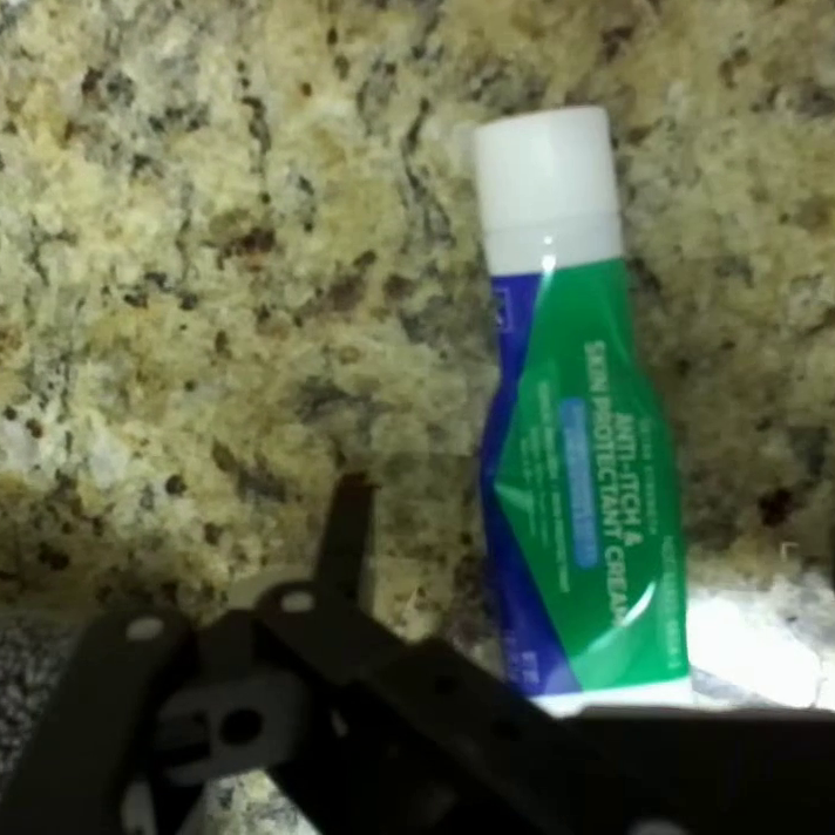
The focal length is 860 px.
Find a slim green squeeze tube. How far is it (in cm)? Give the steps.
Pixel: (576, 452)
Edges: (488, 419), (656, 403)
Size in pixels = √((656 - 488)² + (419 - 403)²) = 169 px
Real size ≈ 2.9 cm
Depth = focal length × real size / size in pixels = 860 × 2.9 / 169 = 14.8 cm
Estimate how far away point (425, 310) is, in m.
0.165
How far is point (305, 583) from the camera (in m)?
0.117
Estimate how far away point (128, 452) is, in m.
0.176
